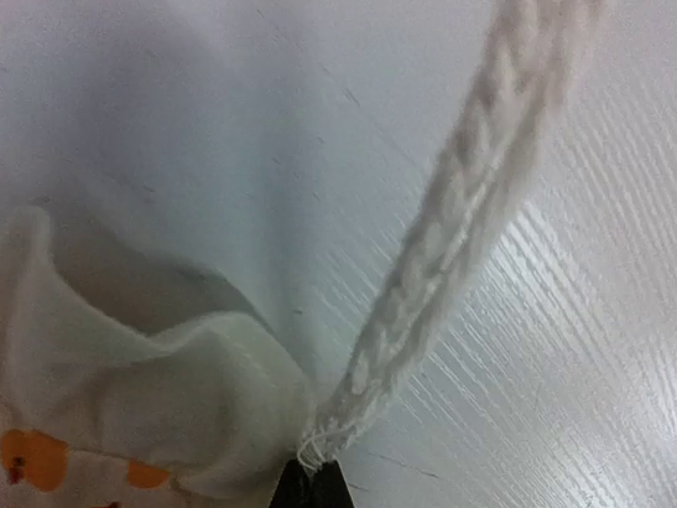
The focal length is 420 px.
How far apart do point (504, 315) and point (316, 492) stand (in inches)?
2.46

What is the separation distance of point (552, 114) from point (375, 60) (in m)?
0.05

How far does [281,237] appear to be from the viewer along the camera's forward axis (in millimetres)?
97

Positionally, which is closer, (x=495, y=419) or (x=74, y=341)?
(x=74, y=341)

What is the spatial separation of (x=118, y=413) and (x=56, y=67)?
9.1cm

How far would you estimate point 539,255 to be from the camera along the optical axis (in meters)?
0.10

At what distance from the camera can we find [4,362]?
0.08 m

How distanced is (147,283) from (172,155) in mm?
32

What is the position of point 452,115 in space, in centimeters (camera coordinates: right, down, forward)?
(2.7, -3.2, 9.2)

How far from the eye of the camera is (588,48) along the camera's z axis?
89mm

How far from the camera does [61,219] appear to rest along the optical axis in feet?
0.31

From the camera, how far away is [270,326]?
10.1cm

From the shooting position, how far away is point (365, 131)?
93 millimetres

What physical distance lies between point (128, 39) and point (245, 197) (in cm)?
5.2

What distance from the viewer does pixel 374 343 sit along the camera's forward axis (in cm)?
10.1

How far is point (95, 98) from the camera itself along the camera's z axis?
0.09m

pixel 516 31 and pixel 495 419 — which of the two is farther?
pixel 495 419

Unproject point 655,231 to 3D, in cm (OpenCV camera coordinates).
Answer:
(9.2, -0.7, 9.9)

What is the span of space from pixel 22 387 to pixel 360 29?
4.80 inches

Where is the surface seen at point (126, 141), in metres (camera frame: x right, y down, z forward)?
(-0.051, -0.028, 0.092)
